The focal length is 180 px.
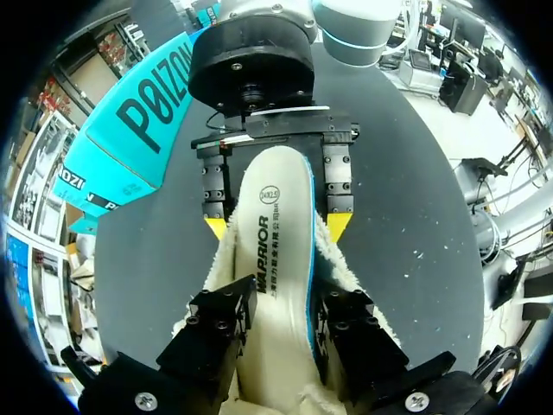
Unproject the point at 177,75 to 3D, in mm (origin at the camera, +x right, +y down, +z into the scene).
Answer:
(-216, -284, 252)

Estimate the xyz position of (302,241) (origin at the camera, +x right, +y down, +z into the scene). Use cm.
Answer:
(1.2, 1.7, 10.3)

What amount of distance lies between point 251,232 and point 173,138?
0.26m

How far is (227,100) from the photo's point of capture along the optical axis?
3.66 inches

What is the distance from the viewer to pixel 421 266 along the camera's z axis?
136mm

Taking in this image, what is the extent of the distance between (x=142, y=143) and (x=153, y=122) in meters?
0.05

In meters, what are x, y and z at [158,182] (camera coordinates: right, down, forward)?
(-0.182, -0.044, 0.224)

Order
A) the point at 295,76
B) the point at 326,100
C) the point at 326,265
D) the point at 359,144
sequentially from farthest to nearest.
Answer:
the point at 326,100 → the point at 359,144 → the point at 326,265 → the point at 295,76

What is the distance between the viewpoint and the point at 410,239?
147 mm

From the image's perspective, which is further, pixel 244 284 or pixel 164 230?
pixel 164 230

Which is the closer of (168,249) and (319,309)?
(319,309)

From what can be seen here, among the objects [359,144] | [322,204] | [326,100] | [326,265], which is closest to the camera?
[326,265]

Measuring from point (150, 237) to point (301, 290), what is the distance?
20.9cm

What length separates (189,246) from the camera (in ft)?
0.59

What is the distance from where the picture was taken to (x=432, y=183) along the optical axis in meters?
0.16

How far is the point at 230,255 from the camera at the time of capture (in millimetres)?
114

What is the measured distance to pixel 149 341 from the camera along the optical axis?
0.475 ft

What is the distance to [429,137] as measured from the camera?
0.18 m

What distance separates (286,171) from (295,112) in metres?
0.04

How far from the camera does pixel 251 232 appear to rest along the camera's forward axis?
118 millimetres

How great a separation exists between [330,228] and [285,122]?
8.4cm

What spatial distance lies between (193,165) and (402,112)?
12.64 inches

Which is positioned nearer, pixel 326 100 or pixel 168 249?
pixel 168 249
